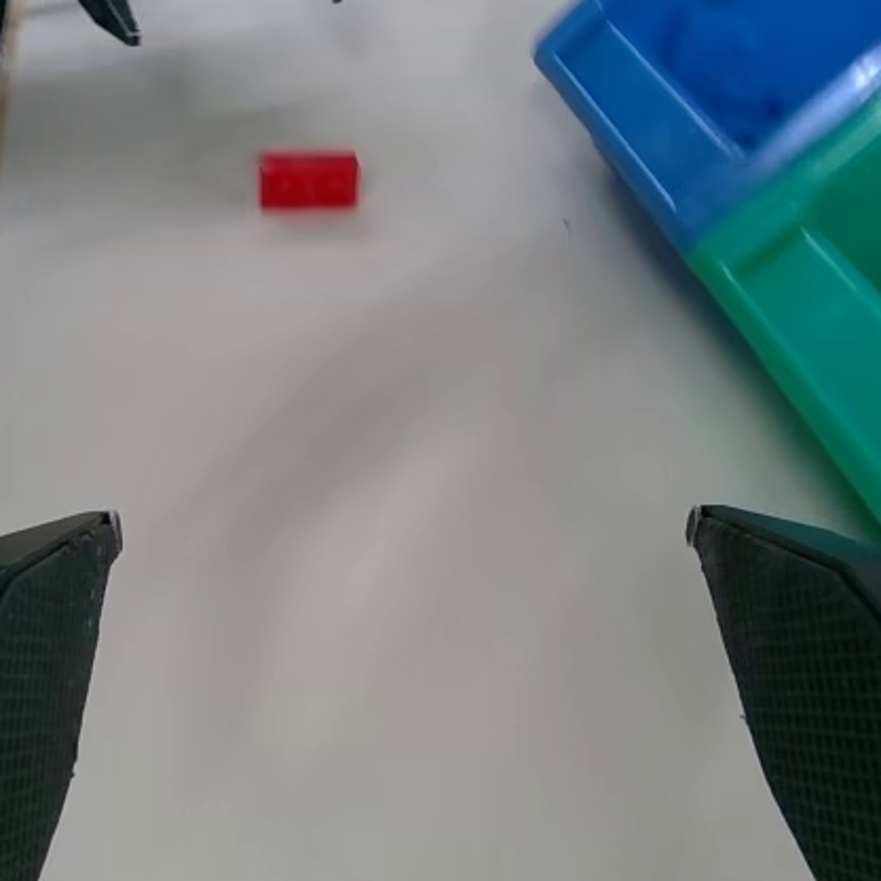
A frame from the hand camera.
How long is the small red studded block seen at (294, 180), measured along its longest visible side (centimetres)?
I make the small red studded block seen at (294, 180) about 3.1 cm.
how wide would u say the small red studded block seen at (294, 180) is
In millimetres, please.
About 16 mm.
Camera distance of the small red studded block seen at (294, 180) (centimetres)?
It's roughly 25.4 cm from the lens.
